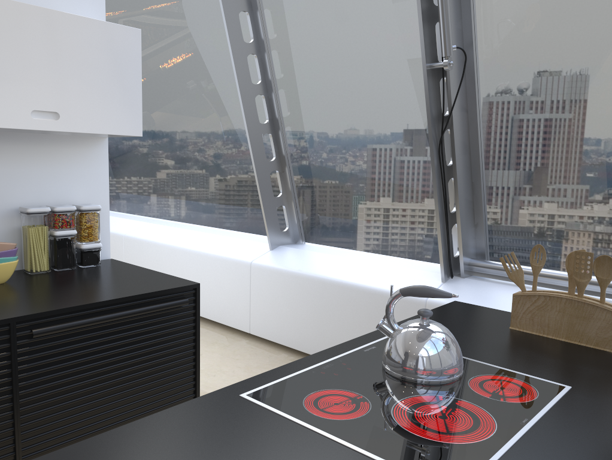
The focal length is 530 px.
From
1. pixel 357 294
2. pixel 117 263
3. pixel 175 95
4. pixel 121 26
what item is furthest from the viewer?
pixel 175 95

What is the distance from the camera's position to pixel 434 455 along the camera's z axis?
1027 mm

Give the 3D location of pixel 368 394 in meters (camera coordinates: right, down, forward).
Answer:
(0.15, 0.40, 1.29)

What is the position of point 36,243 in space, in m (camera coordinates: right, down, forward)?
(-1.27, 0.06, 2.50)

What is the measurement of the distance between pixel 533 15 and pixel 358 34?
3.59ft

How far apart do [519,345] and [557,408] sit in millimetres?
444

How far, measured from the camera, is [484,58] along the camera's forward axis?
2931mm

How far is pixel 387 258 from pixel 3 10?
9.00 feet

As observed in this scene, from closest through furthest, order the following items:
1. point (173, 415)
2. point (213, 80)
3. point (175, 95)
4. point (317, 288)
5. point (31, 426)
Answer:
point (173, 415), point (31, 426), point (317, 288), point (213, 80), point (175, 95)

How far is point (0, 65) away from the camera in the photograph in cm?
215

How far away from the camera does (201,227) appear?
17.7 ft

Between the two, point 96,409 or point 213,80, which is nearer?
point 96,409

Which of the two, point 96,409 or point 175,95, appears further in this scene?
point 175,95

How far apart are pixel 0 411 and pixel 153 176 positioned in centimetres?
405

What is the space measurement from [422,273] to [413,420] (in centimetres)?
233

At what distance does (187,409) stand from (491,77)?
2509 millimetres

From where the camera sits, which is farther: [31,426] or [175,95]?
[175,95]

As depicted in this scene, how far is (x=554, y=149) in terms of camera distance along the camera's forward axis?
286 cm

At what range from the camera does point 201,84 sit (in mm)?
4608

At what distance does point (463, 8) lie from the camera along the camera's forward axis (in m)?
2.89

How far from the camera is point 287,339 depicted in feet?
12.9

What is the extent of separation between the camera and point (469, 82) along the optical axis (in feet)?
9.87

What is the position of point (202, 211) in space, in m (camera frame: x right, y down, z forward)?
(-1.04, -0.19, 5.30)
